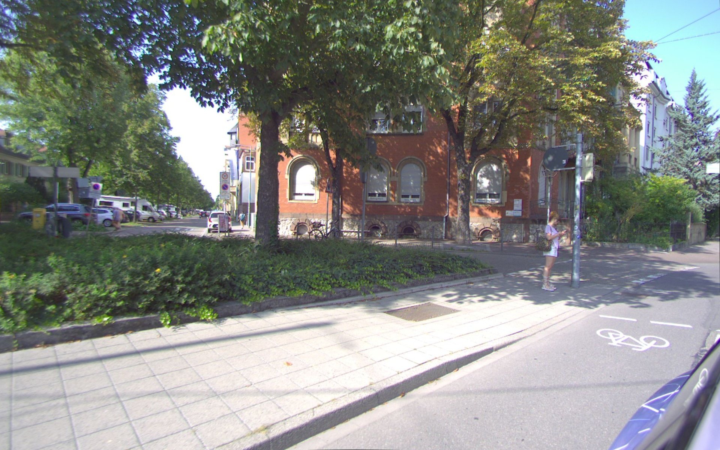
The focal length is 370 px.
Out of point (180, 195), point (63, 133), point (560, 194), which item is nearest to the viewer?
point (560, 194)

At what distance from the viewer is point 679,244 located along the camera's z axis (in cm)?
1866

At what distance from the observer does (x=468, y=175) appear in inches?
715

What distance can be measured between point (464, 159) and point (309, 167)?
9.35 metres

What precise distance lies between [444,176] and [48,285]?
2004 cm

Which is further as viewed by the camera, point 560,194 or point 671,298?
point 560,194

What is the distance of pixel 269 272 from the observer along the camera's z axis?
5850mm

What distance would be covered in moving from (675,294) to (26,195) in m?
46.8

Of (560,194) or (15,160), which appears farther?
(15,160)

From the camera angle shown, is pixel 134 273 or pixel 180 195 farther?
pixel 180 195

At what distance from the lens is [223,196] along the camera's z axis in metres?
21.8

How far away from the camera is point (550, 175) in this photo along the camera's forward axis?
22.4 metres

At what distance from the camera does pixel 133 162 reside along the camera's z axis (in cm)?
3721

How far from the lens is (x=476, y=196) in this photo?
21317 mm

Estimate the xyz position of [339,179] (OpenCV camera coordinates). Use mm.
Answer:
(-828, -2087, 19461)

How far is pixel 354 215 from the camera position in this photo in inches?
891

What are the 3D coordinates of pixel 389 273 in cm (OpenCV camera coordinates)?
(68, 101, 730)

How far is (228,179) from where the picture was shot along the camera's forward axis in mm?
21880

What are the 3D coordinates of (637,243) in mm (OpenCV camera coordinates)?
(13965, 1073, 18432)

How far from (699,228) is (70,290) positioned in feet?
108

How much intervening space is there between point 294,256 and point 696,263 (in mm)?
14721

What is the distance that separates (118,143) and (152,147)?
5.80 metres

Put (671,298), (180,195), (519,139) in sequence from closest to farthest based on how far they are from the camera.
(671,298)
(519,139)
(180,195)
